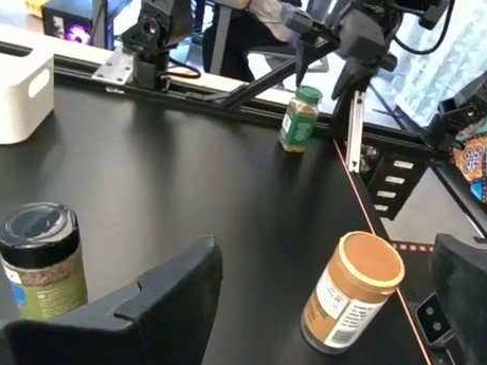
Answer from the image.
What's the planar correction from the current tool axis to the tan-topped jar at pixel x=353, y=291? Move 0.036 meters to the right and 0.111 meters down to align with the tan-topped jar at pixel x=353, y=291.
Is the separation between the dark-topped jar at pixel x=42, y=259 and the tool tip below 0.3 meters? Answer yes or no. Yes
find the forward offset of the tan-topped jar at pixel x=353, y=291 from the fingertips along the approach axis About 0.133 meters along the axis.
